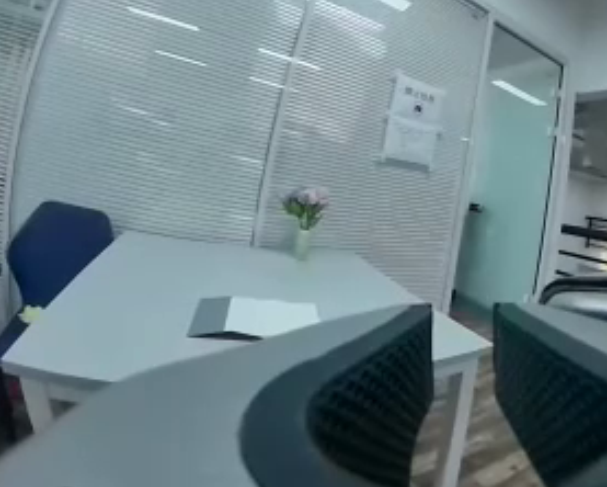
The point at <301, 119> and the notebook @ <250, 316>: which one is nearer to the camera? -> notebook @ <250, 316>
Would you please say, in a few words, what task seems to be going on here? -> Possibly reaching toward items on a table
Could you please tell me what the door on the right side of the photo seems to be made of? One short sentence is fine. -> The door seems to be made of glass.
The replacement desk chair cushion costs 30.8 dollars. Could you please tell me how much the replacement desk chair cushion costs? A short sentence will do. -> The replacement desk chair cushion costs 30.8 dollars.
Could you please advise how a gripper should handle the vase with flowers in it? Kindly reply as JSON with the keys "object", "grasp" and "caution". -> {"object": "vase with flowers", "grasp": "hold the body of the vase gently from the sides, below the blooms", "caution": "keep it upright and avoid crushing the flowers"}
Any idea how far the point at <301, 119> is from the small flower vase @ <303, 213>? (Unit: feet) Digits only. -> 1.4
